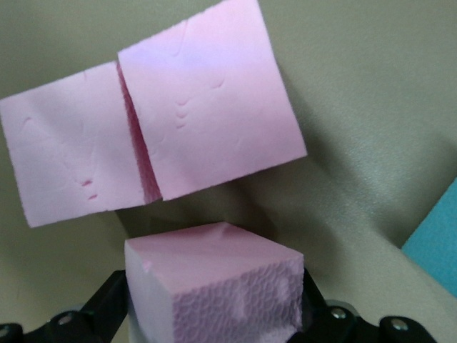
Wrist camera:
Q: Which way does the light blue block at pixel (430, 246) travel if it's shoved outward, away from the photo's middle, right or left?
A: right
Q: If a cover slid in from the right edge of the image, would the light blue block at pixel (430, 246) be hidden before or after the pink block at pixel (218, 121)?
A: before
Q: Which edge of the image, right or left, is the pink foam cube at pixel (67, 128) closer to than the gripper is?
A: left
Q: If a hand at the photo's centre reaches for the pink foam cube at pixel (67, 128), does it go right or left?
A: left
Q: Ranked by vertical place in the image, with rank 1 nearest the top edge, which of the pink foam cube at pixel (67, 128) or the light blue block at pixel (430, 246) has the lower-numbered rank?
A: the pink foam cube
